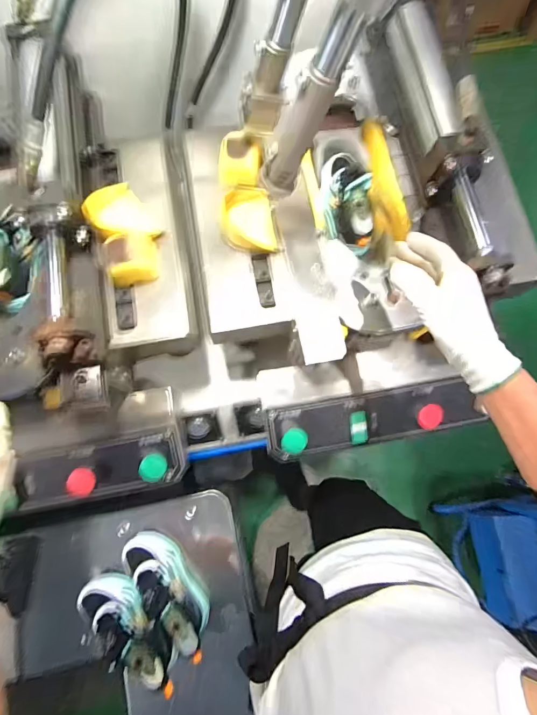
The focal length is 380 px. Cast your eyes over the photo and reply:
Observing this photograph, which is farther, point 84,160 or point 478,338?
point 84,160

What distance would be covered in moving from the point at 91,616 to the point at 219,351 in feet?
1.695

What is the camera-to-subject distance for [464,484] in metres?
1.338

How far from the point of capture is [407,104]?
592mm

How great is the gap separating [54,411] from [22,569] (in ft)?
0.866

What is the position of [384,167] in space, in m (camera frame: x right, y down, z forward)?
(0.206, -0.335, 0.665)

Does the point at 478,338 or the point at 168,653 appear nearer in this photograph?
the point at 478,338

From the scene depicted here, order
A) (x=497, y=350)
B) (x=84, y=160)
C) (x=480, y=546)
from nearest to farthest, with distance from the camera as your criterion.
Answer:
(x=497, y=350) < (x=84, y=160) < (x=480, y=546)

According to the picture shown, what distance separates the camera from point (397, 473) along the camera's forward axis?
4.796 ft

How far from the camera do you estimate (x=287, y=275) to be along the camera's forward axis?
582 mm

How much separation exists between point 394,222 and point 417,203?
5.0 cm

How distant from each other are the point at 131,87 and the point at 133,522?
0.840 m

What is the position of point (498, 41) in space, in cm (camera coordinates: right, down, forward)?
(122.8, -169.1, 200.9)

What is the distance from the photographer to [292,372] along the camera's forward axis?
624 millimetres

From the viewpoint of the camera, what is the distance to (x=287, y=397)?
0.624m

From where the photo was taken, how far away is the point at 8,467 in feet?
1.266

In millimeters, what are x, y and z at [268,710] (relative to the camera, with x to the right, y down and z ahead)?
(0, 387, 412)

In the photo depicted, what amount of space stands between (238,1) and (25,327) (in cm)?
61.3

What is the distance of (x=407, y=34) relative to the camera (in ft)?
1.889

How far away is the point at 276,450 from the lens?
2.077 ft

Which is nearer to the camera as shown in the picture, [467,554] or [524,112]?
[467,554]

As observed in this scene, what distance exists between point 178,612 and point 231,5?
3.233 ft

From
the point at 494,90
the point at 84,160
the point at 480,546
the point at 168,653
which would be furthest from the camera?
the point at 494,90
